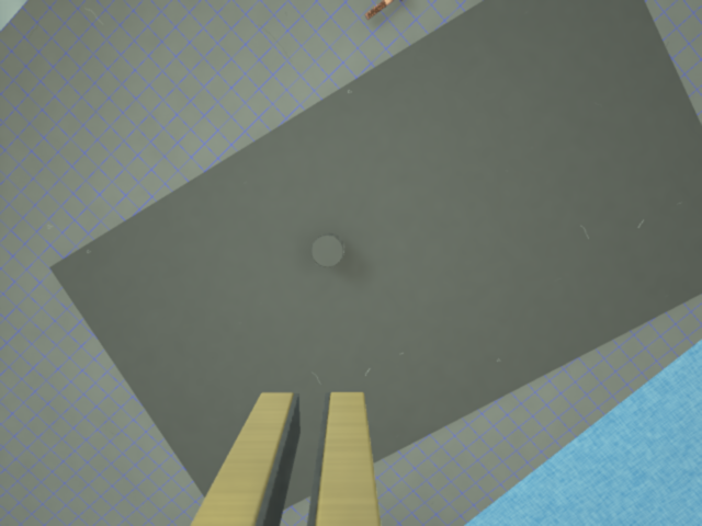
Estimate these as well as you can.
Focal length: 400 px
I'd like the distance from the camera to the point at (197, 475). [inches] 14.4
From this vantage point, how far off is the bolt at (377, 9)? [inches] 12.0
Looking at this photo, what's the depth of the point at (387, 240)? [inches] 13.1
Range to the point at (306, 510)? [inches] 14.5
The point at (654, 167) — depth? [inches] 12.6
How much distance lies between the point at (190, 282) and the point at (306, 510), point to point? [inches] 9.1
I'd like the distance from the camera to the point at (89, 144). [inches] 13.0
